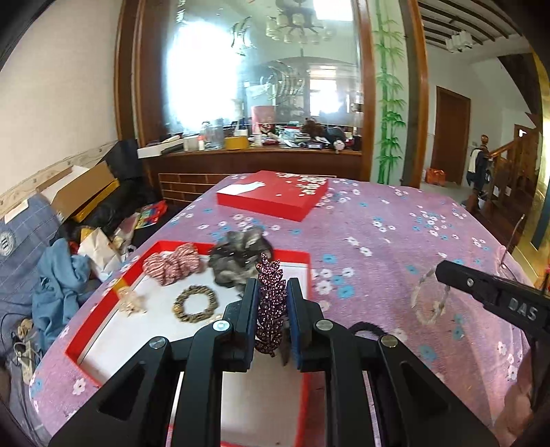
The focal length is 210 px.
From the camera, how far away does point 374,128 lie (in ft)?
2.378

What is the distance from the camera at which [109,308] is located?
211mm

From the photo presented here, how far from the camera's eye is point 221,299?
0.259 metres

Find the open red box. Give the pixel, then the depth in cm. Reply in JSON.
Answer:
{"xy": [103, 309], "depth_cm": 20.1}

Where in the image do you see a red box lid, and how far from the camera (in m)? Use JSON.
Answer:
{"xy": [275, 198], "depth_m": 0.482}

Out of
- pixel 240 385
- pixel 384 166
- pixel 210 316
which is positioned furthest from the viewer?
pixel 384 166

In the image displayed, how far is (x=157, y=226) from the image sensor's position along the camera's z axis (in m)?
0.933

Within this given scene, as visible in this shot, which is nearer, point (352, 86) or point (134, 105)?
point (352, 86)

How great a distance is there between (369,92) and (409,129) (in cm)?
29.0

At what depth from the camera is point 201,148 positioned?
914mm

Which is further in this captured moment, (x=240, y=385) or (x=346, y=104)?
(x=346, y=104)

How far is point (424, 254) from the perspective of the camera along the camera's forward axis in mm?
333

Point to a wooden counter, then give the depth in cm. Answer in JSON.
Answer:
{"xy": [258, 162], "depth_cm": 87.6}

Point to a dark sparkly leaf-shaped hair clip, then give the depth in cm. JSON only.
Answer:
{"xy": [271, 303], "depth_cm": 12.2}

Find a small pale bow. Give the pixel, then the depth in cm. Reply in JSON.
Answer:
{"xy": [132, 303], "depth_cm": 21.6}

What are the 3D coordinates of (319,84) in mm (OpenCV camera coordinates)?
(211, -674, 796)

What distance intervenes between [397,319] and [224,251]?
0.249 metres

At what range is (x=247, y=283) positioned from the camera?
0.113 m

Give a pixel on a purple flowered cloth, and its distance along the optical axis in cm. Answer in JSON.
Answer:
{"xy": [395, 241], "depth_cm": 37.9}

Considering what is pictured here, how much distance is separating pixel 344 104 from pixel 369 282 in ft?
2.822

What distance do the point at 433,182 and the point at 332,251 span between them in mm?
4323

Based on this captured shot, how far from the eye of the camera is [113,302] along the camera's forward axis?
0.222m

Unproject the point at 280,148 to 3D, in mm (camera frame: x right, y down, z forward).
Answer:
(29, -352, 860)
